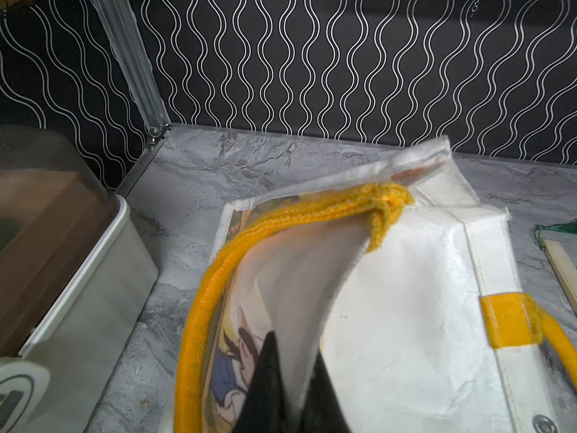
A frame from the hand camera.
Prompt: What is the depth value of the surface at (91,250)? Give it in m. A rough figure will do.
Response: 0.24 metres

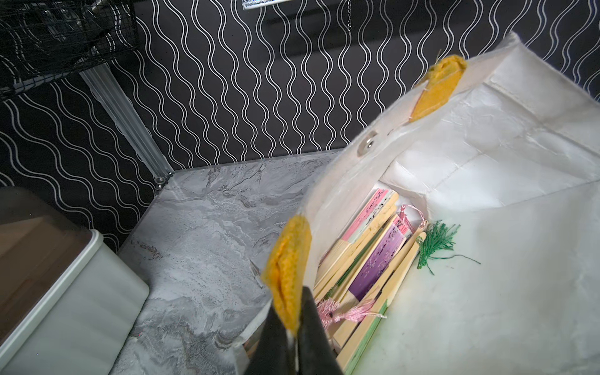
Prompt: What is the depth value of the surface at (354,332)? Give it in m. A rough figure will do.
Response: 0.23 metres

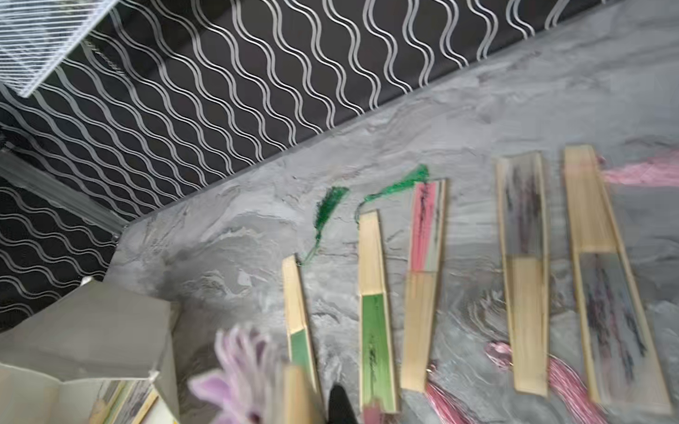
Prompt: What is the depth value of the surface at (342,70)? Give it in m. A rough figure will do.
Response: 0.52 metres

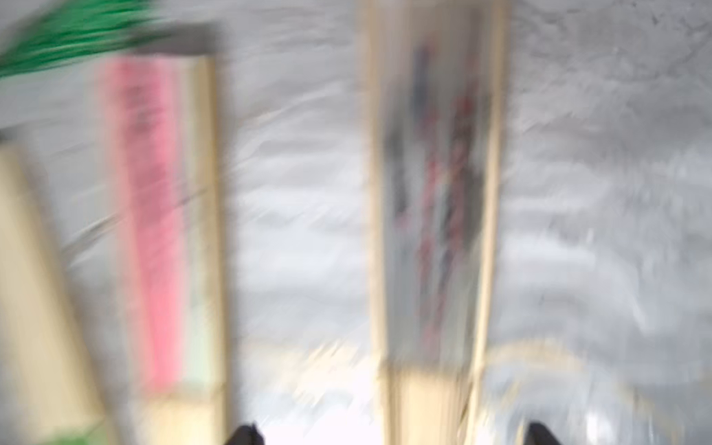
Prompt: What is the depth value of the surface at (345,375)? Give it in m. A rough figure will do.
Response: 0.16 metres

